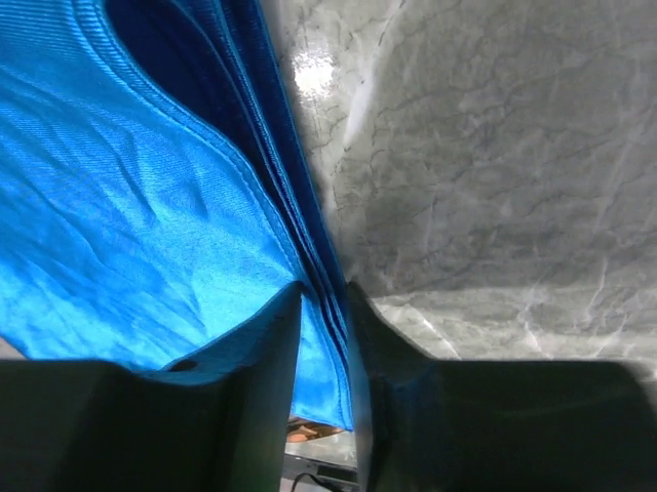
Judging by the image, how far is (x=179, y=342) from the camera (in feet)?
0.759

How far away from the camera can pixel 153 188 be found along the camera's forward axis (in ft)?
0.422

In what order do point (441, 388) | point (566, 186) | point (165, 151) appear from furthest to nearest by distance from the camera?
point (165, 151) → point (566, 186) → point (441, 388)

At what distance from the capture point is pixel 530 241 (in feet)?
0.361

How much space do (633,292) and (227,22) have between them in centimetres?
12.7

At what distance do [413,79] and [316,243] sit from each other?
0.202 feet

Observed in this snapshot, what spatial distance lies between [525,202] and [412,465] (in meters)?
0.074

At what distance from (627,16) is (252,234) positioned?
4.24 inches

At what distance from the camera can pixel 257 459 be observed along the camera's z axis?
0.276ft

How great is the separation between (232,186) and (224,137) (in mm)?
18

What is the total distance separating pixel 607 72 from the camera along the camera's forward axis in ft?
0.242

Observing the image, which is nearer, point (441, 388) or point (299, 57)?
point (441, 388)

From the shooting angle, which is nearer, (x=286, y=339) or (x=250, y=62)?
(x=250, y=62)

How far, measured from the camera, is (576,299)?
0.123 m

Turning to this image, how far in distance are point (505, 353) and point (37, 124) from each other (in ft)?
0.587

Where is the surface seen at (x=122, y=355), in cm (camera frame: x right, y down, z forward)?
(-14.2, 7.4, 26.6)

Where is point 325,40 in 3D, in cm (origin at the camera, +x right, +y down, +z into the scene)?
(-0.2, -4.2, 8.3)

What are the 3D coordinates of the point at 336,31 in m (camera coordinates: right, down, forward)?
(0.000, -0.043, 0.081)

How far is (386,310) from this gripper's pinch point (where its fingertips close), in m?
0.026

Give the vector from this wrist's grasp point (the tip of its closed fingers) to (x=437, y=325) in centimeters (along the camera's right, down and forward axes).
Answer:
(4.4, 1.3, 0.5)

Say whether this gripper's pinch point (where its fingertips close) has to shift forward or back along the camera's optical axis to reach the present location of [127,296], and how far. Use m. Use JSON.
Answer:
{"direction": "forward", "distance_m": 0.053}

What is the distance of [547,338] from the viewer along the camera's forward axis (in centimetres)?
14.2

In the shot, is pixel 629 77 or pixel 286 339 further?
pixel 286 339

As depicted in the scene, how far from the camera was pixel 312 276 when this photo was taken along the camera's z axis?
5.62 inches

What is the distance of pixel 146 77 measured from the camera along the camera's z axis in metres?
0.093

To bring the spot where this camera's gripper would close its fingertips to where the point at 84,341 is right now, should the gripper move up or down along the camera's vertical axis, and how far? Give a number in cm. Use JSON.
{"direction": "down", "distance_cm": 4.6}

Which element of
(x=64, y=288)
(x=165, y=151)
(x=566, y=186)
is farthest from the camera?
(x=64, y=288)
